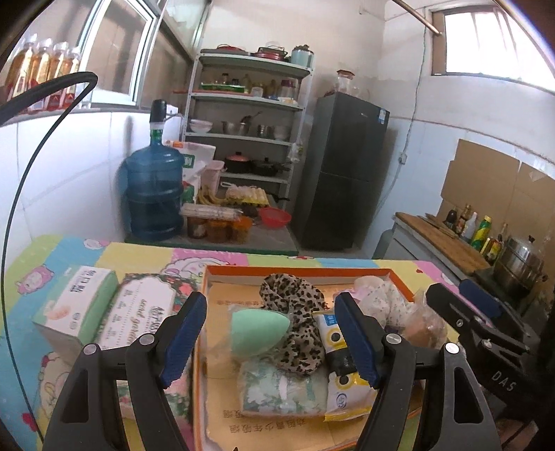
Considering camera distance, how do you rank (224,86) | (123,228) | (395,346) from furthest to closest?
(224,86)
(123,228)
(395,346)

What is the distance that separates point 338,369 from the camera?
14.3cm

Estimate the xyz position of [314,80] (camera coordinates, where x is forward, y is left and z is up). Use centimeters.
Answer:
(187.6, -38.8, 152.7)

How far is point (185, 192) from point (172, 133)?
653mm

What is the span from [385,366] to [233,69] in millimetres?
2307

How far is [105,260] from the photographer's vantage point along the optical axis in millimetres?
261

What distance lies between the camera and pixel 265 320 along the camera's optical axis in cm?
16.2

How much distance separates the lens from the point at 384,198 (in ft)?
6.43

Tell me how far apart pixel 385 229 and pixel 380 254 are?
62.7cm

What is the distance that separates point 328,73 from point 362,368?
8.274ft

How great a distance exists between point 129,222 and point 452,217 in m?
1.89

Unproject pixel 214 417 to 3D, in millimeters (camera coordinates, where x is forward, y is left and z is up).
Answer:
(118, 51, -155)

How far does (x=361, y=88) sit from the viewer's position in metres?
1.98

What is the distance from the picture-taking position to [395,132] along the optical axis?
5.786 ft

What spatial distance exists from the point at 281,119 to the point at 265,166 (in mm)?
563

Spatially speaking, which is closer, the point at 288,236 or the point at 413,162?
the point at 288,236

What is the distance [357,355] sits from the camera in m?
0.08

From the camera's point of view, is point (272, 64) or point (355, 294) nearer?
point (355, 294)

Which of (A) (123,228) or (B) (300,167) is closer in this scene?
(A) (123,228)

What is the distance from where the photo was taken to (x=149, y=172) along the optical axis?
744mm

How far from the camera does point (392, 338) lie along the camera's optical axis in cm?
6.9

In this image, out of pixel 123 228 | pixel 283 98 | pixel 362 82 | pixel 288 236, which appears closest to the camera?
pixel 123 228

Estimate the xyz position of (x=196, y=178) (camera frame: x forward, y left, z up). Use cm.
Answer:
(118.4, 46.9, 27.8)
